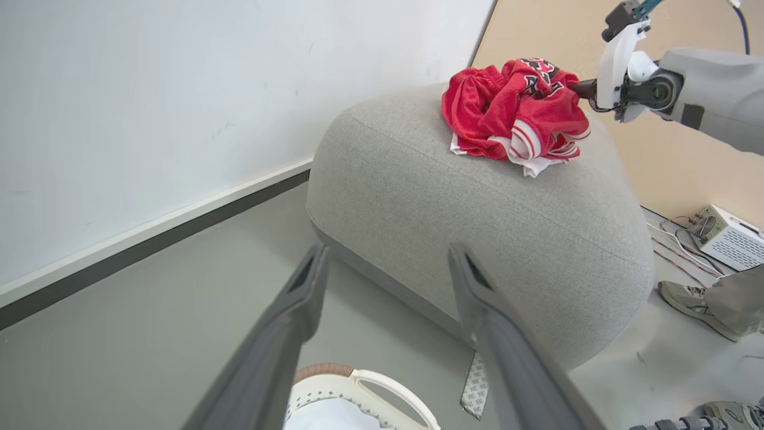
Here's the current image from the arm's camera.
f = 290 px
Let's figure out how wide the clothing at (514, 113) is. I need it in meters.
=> 0.168 m
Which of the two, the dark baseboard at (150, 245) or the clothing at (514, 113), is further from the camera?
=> The dark baseboard
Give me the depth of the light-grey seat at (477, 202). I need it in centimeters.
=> 40.6 cm
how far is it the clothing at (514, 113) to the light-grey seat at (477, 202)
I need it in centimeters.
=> 13.7 cm
